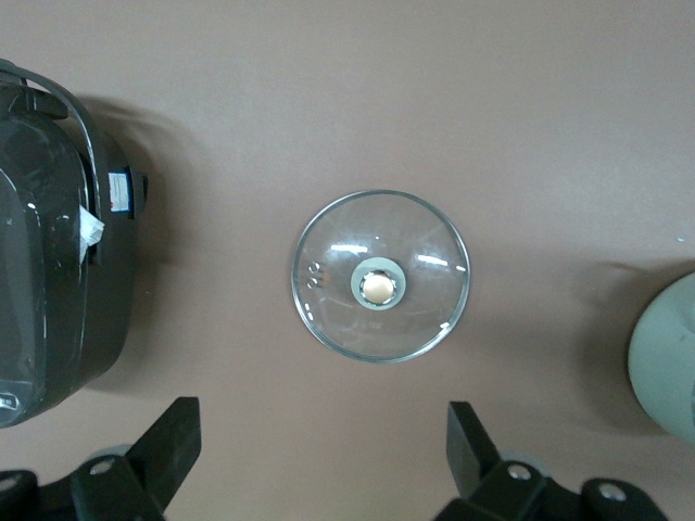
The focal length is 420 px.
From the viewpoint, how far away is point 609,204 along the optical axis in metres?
0.545

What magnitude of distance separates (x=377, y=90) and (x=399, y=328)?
317 mm

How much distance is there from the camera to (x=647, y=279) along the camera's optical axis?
557 millimetres

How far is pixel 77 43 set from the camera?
54.9 cm

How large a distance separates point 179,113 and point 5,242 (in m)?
0.262

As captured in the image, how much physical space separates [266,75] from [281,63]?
0.025 m

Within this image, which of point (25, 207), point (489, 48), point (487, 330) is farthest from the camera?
point (487, 330)

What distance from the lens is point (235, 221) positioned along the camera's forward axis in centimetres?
57.5

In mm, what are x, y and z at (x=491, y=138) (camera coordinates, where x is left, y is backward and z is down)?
(-181, -540, -164)

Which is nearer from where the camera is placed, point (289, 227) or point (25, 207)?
point (25, 207)

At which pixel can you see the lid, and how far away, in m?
(434, 292), 0.575 m

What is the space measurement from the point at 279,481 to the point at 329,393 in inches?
6.48

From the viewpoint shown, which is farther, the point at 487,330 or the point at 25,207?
the point at 487,330

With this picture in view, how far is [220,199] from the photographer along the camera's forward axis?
22.49 inches

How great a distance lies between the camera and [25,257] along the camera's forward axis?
0.396 m

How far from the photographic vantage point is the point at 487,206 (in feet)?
1.817

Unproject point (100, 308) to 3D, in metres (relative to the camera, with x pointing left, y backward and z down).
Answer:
(0.290, -0.483, 0.050)

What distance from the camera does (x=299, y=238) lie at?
1.884 ft
